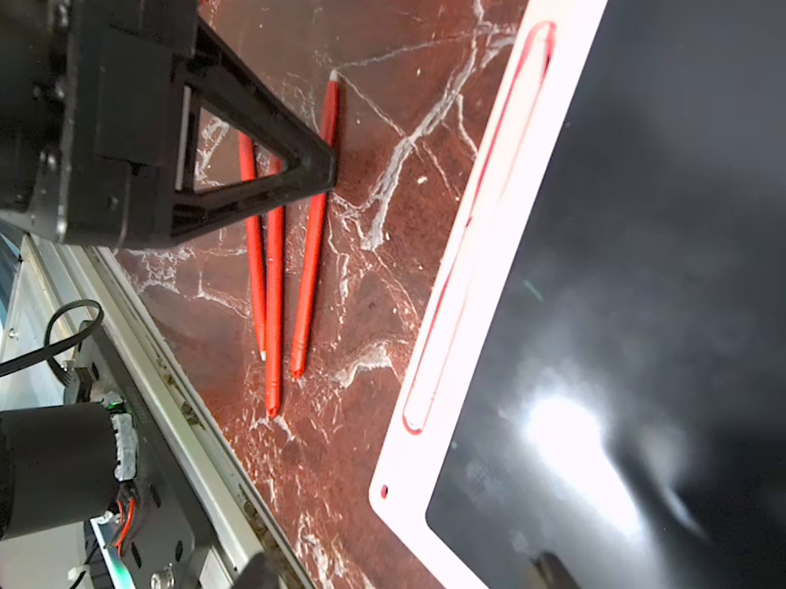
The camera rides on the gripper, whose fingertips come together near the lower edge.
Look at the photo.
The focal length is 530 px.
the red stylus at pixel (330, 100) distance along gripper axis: 16.0cm
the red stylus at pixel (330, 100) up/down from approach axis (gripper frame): 5.2cm up
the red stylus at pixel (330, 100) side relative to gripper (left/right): left
